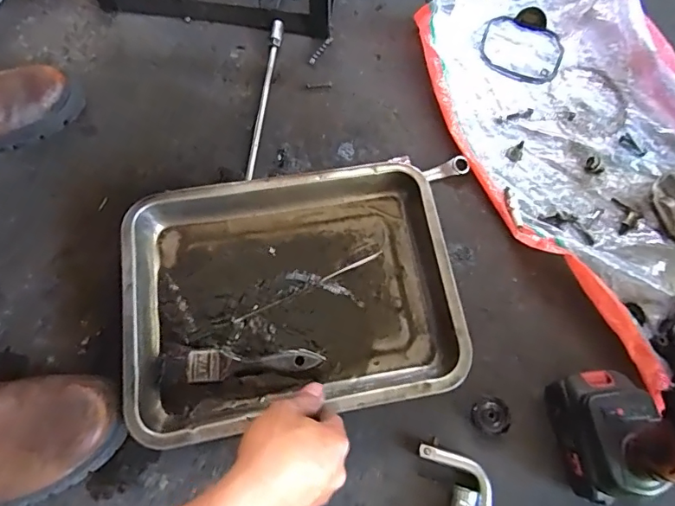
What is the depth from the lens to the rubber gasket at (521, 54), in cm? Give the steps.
Edges: (482, 38), (560, 63)
Real span across the view ≈ 13.0 cm
Apparent span = √((560 − 482)² + (63 − 38)²) = 82 px
Focal length ≈ 480 px
Depth = focal length × real span ÷ apparent span = 480 × 13.0 ÷ 82 = 76.1 cm
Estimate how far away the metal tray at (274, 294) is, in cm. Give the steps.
Edges: (121, 327), (456, 281)
Real span across the view ≈ 37.9 cm
Apparent span = √((456 − 121)² + (327 − 281)²) = 338 px
Depth = focal length × real span ÷ apparent span = 480 × 37.9 ÷ 338 = 53.8 cm
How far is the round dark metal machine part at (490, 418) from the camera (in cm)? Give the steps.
Edges: (470, 416), (511, 416)
Real span across the view ≈ 4.3 cm
Apparent span = 511 − 470 = 41 px
Depth = focal length × real span ÷ apparent span = 480 × 4.3 ÷ 41 = 50.3 cm
